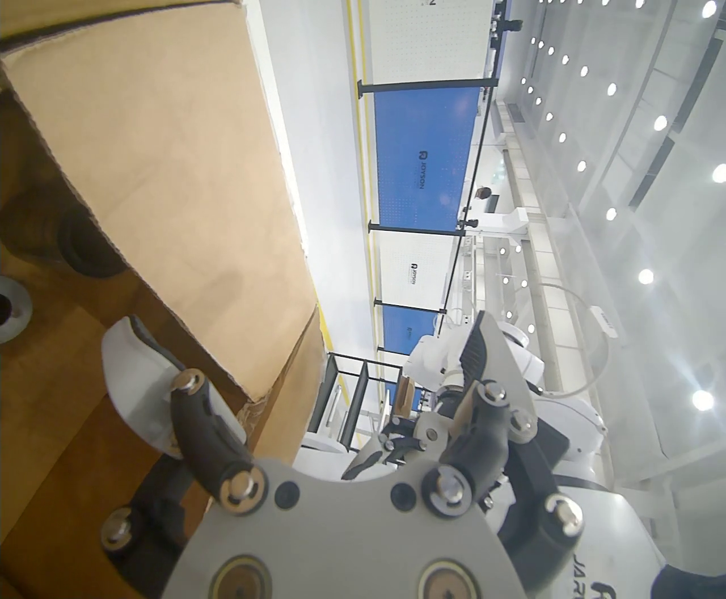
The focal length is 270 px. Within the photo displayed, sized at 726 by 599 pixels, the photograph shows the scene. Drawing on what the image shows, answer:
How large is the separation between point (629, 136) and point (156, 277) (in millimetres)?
7029

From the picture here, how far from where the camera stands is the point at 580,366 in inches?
184.84

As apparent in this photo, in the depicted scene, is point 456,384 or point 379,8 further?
point 379,8

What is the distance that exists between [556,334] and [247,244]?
6410 millimetres

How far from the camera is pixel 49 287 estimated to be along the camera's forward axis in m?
0.178

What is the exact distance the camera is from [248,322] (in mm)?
181

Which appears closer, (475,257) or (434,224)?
(434,224)

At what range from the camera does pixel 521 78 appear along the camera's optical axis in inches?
223.51

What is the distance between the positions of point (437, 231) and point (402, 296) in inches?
48.67

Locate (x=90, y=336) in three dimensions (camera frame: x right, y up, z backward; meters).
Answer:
(-0.209, -0.026, -0.211)

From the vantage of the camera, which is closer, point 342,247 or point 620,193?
point 342,247

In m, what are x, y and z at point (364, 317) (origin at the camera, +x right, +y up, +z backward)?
(0.264, -0.198, -4.027)

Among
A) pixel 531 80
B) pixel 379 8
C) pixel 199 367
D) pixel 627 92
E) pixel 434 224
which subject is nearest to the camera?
pixel 199 367

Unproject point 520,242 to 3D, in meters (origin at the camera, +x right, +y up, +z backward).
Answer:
(3.951, 1.410, -6.057)

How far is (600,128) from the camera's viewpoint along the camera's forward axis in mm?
4737

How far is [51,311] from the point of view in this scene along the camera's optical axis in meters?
0.182

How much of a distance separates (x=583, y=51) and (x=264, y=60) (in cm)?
816.6

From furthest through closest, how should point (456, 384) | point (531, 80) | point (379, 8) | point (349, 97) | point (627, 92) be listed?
point (531, 80) > point (627, 92) > point (349, 97) > point (379, 8) > point (456, 384)

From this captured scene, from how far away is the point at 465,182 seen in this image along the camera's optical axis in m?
2.715

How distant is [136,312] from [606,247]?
271.53 inches

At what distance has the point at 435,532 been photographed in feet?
0.165

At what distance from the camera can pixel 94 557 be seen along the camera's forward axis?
156 millimetres

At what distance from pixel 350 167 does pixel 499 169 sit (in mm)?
5070
